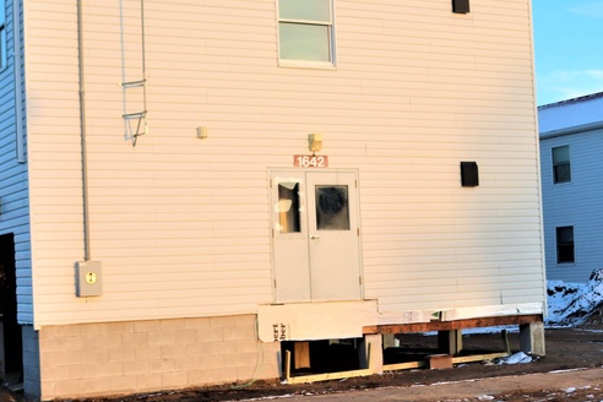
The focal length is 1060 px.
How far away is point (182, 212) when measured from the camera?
1394cm

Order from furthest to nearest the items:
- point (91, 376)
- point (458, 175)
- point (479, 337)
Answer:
point (479, 337) → point (458, 175) → point (91, 376)

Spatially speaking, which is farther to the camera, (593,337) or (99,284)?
(593,337)

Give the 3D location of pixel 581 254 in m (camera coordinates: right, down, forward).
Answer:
(9.02, 1.72, 34.20)

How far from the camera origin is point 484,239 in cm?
1621

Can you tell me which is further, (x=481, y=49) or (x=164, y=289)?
(x=481, y=49)

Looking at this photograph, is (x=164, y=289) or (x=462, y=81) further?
(x=462, y=81)

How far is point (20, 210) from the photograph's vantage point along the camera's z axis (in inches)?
523

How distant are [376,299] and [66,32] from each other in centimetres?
566

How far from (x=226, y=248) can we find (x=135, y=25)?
10.4ft

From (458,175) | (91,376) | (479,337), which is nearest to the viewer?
(91,376)

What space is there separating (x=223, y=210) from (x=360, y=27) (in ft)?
11.5

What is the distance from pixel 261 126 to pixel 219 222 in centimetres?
148

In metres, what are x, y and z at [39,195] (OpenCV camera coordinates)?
(-3.20, -0.07, 12.95)

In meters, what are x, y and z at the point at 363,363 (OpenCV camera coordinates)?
(0.89, 2.34, 15.19)

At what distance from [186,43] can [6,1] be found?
2365mm

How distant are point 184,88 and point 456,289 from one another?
5104 mm

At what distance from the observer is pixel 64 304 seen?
13.0m

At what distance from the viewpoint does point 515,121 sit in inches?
657

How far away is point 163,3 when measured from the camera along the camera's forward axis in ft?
46.4

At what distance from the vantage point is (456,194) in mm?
16042

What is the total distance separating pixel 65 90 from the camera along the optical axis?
13.3 m

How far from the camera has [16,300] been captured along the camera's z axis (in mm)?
13967
